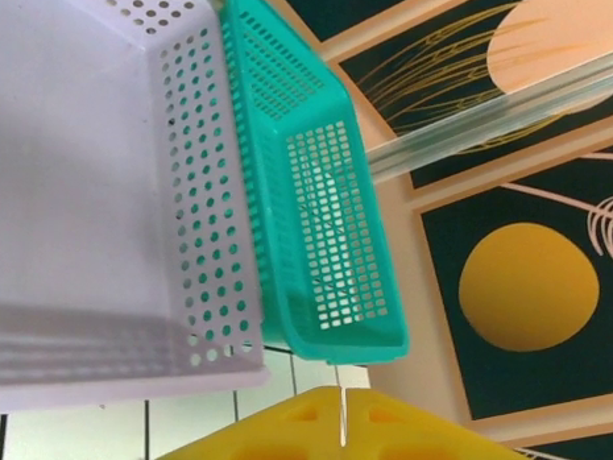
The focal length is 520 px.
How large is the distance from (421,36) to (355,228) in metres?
0.25

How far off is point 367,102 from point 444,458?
0.70m

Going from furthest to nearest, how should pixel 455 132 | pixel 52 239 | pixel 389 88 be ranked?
pixel 455 132 → pixel 389 88 → pixel 52 239

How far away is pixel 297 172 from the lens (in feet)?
2.18

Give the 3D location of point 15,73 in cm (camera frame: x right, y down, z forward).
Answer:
(-19.5, -10.5, 35.7)

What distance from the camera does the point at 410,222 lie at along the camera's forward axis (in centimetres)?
81.1

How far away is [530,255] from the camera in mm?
702

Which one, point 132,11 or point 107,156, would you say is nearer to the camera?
point 107,156

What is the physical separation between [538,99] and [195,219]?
1.844ft

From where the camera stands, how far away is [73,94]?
397 mm

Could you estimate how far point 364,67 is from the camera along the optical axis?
2.185ft

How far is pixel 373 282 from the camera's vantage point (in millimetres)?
593

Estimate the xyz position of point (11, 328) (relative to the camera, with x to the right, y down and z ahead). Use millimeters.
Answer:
(-165, 55, 301)

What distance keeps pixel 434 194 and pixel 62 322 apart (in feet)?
1.97

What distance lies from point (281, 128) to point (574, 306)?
44.3 cm

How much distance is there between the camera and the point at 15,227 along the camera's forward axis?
32.3cm

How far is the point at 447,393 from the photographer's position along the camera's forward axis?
2.314 feet

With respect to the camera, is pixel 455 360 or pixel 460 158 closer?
pixel 455 360

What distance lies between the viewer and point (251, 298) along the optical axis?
14.94 inches

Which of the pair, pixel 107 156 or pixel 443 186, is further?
pixel 443 186

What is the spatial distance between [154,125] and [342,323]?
0.959 ft

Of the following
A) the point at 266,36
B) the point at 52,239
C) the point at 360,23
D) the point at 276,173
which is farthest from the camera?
the point at 276,173

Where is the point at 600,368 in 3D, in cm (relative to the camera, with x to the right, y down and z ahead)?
(36.1, 17.0, 61.9)
